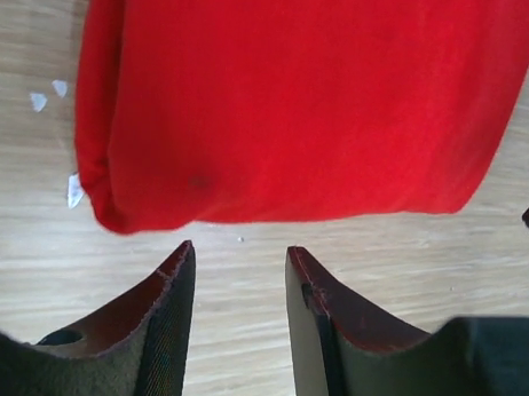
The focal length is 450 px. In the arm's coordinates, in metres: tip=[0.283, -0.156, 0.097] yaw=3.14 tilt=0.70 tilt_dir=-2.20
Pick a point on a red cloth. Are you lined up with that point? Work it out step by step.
Red cloth: at (291, 69)
Going straight down, the gripper lands at: (184, 199)
Offset right in the image ≈ 0.053 m
Offset up in the image ≈ 0.055 m
Image right, in the arm's axes = (cos(yaw), sin(yaw)) = (cos(3.14), sin(3.14)) = (-1.000, 0.002)
Image up, in the arm's axes = (-sin(yaw), cos(yaw)) = (-0.002, -1.000)
Move = offset right × image right + offset up × image up = 0.053 × (-1.000, 0.002) + 0.055 × (-0.002, -1.000) = (-0.053, -0.055) m
Goal = tip + move = (0.283, -0.156) + (-0.053, -0.055) = (0.230, -0.211) m
Distance to move = √((-0.053)² + (-0.055)²) = 0.076 m
Lined up (within 0.02 m)? 0.076 ≥ 0.02, so no
